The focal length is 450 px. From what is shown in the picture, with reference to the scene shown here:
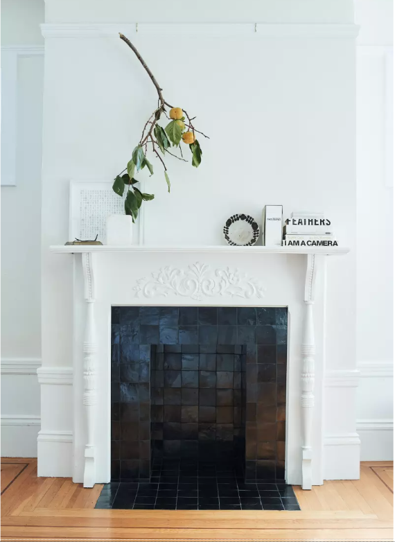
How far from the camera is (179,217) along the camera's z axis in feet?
8.02

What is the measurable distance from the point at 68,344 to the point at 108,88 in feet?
4.69

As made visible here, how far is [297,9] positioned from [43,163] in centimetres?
162

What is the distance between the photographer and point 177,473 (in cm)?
249

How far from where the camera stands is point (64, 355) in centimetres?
248

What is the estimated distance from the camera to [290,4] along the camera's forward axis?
2418 millimetres

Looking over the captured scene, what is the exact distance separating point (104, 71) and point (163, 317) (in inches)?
54.7

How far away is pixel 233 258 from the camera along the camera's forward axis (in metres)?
2.38

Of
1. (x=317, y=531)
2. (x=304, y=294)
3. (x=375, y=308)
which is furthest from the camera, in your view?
(x=375, y=308)

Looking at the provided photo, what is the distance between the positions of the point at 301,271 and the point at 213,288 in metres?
0.48

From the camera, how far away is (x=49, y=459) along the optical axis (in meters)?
2.48

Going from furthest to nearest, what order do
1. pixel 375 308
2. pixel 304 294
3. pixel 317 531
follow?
pixel 375 308 → pixel 304 294 → pixel 317 531

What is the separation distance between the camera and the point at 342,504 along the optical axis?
2.19 metres

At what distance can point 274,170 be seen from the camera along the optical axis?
96.2 inches

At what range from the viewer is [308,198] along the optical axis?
96.3 inches

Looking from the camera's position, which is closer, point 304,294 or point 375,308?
point 304,294

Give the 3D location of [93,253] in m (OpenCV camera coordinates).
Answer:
(-0.53, -0.09, 2.30)

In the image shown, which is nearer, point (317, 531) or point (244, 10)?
point (317, 531)

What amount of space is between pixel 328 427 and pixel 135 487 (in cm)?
109

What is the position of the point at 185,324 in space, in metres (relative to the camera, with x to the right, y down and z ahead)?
(-0.07, 0.29, 2.41)

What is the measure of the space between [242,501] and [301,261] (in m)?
1.25

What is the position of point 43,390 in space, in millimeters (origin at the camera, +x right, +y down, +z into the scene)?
(-861, 668, 2486)

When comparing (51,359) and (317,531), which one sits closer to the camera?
(317,531)
